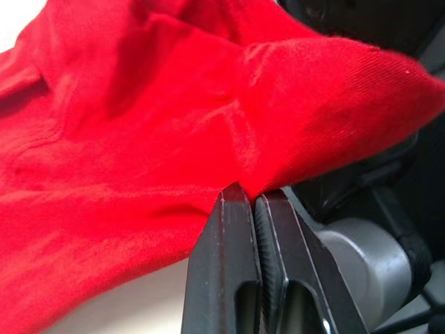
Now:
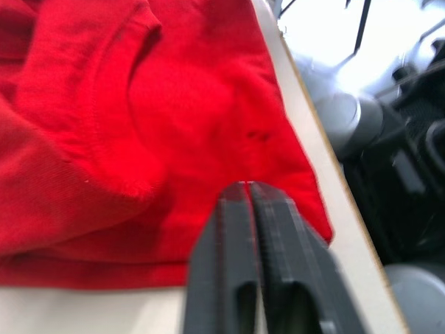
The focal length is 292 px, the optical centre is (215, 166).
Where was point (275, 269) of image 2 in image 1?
on the gripper
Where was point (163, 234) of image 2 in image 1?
out of view
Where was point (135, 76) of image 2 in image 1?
out of view
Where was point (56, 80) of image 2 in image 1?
out of view
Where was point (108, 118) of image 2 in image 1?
out of view
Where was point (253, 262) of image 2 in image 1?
on the gripper
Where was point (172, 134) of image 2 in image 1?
out of view
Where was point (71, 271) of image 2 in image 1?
out of view
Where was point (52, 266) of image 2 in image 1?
out of view
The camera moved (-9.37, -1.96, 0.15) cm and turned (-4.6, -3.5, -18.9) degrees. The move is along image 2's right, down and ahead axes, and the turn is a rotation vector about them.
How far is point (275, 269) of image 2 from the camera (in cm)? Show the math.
In image 1: it moves with the camera, so can't triangulate
Estimated depth ≈ 5.9 cm
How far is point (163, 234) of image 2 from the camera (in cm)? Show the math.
In image 1: out of view, so can't triangulate
Estimated depth ≈ 10.2 cm
